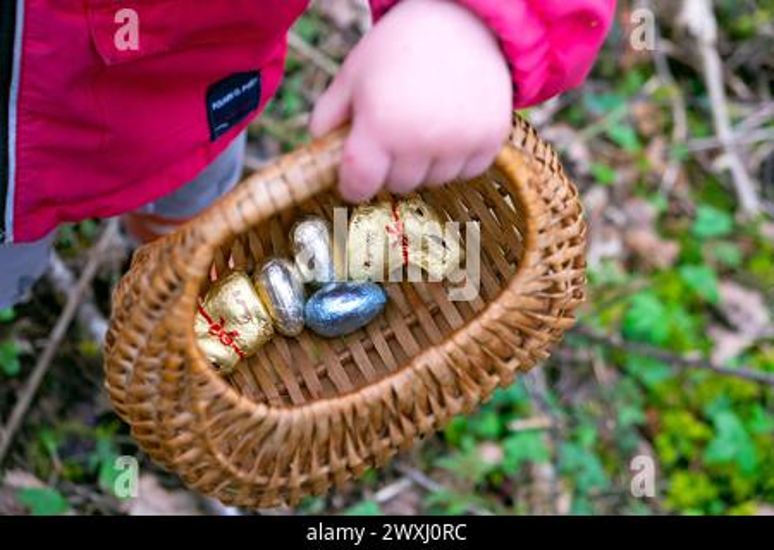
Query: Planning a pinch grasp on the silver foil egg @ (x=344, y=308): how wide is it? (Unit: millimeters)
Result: Around 25 mm, I'd say.
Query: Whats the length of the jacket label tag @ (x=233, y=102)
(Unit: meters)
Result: Looks like 0.038 m.
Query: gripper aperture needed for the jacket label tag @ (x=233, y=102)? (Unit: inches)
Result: Around 0.9 in across.
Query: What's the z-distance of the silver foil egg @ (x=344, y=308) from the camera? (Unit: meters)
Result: Close to 0.711 m.
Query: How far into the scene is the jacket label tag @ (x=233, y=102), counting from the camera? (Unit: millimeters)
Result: That's 697 mm.
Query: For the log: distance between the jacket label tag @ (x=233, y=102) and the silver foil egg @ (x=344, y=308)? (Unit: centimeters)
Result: My estimate is 11.1 cm.
